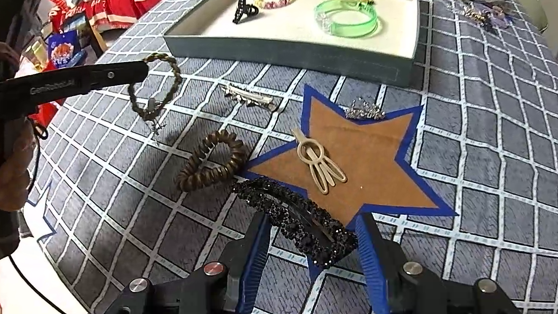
What is the Euclidean distance between the long black beaded hair clip near 305,223 and the tray near 371,56?
A. 8.6cm
B. 27.1cm
C. 4.9cm
D. 15.3cm
D
Tell me the width of the long black beaded hair clip near 305,223 in the real world.
A. 2.2cm
B. 3.3cm
A
Of the tray near 371,56 and the long black beaded hair clip near 305,223, which one is farther from the camera?
A. the tray
B. the long black beaded hair clip
A
